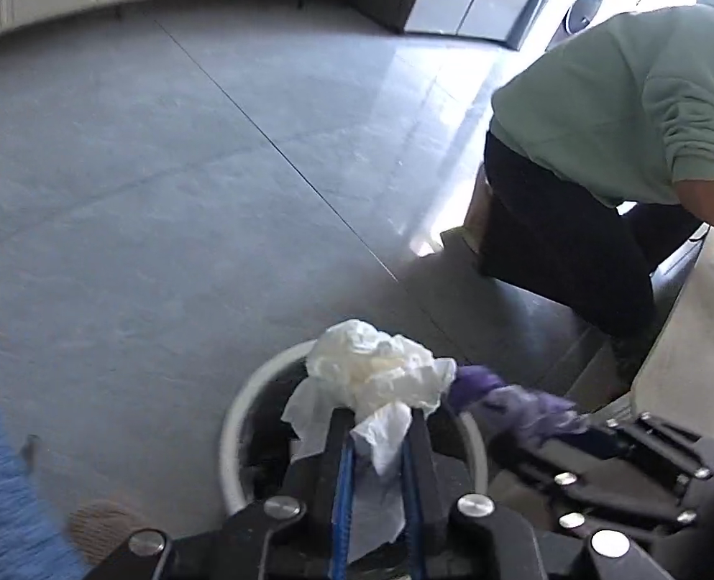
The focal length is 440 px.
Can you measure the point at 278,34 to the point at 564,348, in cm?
137.9
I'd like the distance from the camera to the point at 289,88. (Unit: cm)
117.1
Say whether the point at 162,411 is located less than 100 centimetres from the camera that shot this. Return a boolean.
true
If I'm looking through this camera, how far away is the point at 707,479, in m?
0.144
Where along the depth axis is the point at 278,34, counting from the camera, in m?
1.387
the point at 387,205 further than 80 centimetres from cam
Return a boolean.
true
